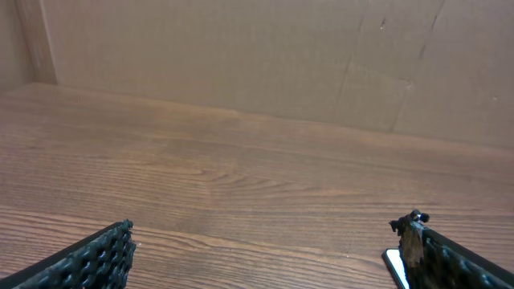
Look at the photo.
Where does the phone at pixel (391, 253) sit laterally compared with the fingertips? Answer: 157 millimetres right
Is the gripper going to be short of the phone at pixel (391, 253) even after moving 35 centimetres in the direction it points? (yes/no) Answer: No
